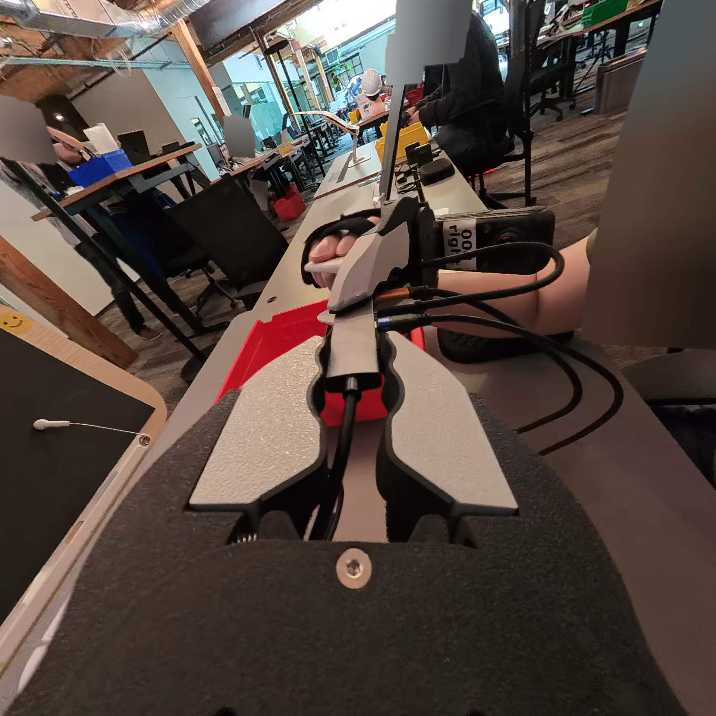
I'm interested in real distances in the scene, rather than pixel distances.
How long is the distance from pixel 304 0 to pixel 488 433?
753.5cm

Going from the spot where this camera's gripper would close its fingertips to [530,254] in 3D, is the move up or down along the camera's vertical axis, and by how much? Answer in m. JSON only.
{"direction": "up", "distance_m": 0.063}

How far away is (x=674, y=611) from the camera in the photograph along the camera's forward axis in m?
0.216

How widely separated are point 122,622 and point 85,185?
271.9cm

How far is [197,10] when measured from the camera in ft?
14.875

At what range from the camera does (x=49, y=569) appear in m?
0.259

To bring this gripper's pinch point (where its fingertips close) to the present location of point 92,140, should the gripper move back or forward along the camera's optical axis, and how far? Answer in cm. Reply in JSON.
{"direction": "forward", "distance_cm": 160.0}

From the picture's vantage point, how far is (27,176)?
1.353 meters

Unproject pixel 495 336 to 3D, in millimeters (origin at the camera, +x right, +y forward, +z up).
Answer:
(186, 407, 30)

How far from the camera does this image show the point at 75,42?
14.205 feet

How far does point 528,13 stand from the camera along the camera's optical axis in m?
1.304

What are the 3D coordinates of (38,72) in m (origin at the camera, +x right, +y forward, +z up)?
(-4.883, 4.598, 4.375)

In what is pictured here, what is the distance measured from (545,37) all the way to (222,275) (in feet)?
15.033

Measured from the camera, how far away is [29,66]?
451.1cm

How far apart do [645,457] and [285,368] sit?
367 millimetres

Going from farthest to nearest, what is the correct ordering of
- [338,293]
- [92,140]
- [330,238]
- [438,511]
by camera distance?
[92,140]
[330,238]
[338,293]
[438,511]

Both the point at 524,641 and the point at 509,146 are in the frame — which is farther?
the point at 509,146

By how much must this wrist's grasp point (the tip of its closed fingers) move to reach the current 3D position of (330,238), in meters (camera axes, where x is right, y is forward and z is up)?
(-0.017, 0.054, 0.070)

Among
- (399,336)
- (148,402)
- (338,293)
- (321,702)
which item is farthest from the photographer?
(148,402)

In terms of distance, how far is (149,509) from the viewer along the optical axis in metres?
0.061

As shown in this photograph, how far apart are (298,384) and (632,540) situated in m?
0.327

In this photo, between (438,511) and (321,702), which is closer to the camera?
(321,702)

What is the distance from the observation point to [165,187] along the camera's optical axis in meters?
4.395

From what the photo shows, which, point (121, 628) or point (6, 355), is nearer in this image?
point (121, 628)

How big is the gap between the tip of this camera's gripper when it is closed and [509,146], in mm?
2278

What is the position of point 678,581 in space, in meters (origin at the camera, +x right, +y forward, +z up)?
(0.242, 0.226, -0.168)

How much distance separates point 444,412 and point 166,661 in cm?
7.3
